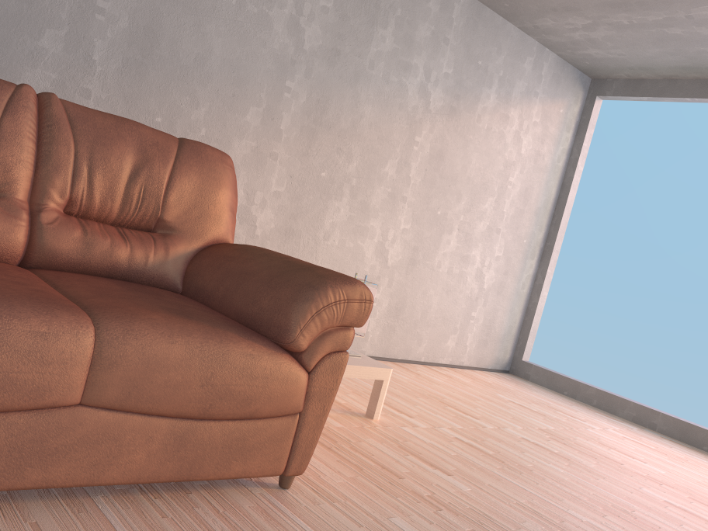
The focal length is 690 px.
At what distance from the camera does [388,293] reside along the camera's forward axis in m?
4.58

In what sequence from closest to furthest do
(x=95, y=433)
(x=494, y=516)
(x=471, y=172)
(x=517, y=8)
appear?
(x=95, y=433), (x=494, y=516), (x=517, y=8), (x=471, y=172)

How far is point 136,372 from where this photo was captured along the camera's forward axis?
5.23 ft

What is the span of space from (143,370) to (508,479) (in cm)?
168

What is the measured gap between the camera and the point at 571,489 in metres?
2.81

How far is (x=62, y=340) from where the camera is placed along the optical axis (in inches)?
58.3

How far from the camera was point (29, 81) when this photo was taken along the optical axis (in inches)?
115

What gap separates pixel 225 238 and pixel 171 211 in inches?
9.9

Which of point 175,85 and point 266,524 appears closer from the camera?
point 266,524

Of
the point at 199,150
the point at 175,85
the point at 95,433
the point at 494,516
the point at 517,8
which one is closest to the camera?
the point at 95,433

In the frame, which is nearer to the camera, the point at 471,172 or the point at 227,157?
the point at 227,157

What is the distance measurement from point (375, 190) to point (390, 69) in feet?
2.42

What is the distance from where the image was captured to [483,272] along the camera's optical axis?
5179mm

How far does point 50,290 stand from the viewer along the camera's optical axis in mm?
1705

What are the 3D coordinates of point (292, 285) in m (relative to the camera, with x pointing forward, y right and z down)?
(1.98, -0.18, 0.06)

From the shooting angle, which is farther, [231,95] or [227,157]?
[231,95]

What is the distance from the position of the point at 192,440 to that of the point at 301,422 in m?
0.35

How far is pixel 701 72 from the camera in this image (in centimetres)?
478

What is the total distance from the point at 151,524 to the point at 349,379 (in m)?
2.23

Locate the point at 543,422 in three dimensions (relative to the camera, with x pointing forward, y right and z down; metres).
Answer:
(4.02, 1.11, 0.92)

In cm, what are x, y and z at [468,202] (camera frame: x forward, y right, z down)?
(490, 81, -45)

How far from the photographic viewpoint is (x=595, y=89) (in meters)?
5.52

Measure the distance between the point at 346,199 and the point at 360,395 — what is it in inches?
50.3
